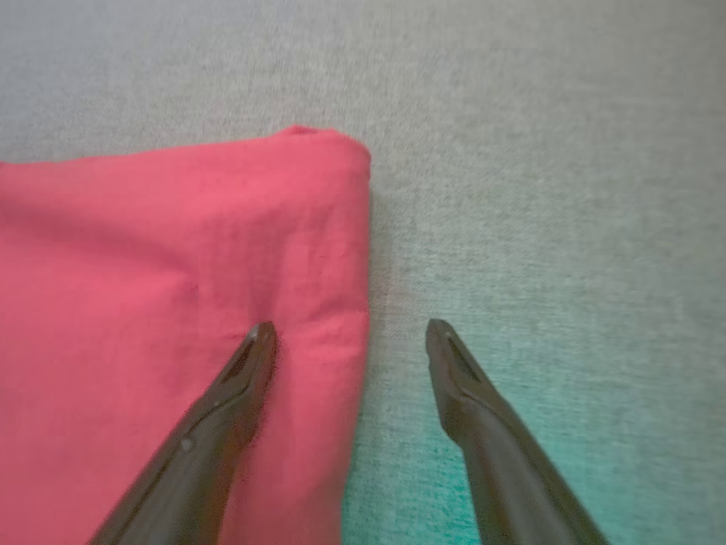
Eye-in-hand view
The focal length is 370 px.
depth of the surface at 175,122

16.8 centimeters

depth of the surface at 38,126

18.2 centimeters

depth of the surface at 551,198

13.2 centimeters

